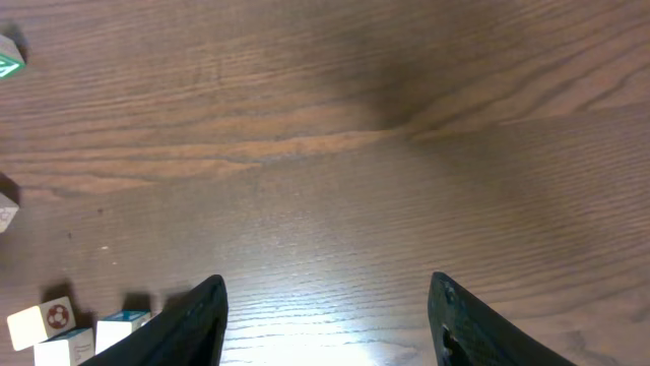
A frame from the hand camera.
What move in the plane perpendicular to the gripper's axis makes the tool tip face the pale block near (44,320) head-on? (Unit: mm) left by 238, down by 152
How far ahead of the fingertips is the pale block near (44,320), measured along the gripper's pointing direction? (Unit: mm) Number only. 130
